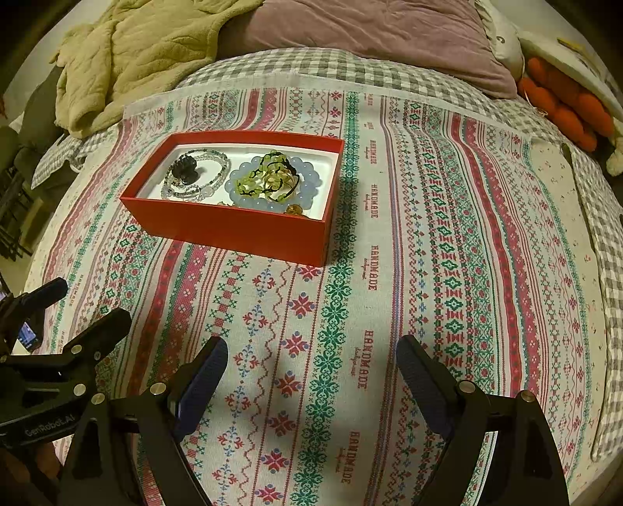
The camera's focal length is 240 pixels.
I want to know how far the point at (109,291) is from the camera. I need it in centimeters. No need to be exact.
17 cm
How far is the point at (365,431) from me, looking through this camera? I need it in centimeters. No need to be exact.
13 cm
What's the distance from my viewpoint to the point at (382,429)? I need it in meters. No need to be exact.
0.13 m
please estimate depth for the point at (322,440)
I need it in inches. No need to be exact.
5 in
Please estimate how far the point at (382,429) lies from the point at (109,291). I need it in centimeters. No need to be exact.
26 cm
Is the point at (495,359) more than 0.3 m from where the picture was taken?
no
